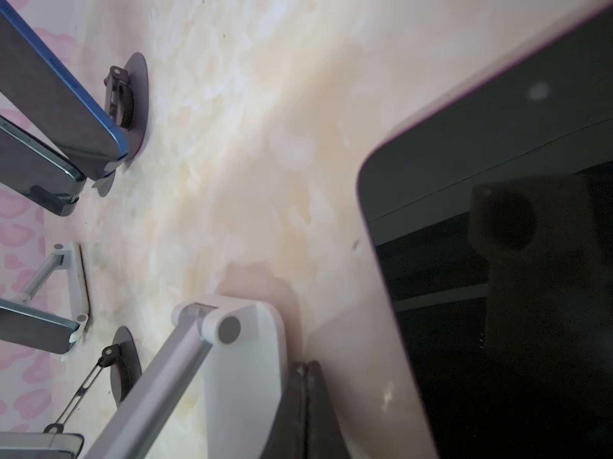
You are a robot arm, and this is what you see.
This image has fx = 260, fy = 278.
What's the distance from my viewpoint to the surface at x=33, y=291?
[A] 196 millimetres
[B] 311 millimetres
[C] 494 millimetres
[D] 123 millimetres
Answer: B
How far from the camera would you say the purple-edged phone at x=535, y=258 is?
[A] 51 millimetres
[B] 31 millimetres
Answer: A
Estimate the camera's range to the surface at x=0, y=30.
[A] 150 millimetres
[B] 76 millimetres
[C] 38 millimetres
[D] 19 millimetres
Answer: A
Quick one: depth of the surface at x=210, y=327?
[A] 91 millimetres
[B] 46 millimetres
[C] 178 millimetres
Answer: A
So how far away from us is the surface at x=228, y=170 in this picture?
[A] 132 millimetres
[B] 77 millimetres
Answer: A
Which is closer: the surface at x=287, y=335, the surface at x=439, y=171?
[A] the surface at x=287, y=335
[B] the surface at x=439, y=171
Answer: B
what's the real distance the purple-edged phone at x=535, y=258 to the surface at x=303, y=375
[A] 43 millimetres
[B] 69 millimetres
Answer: B
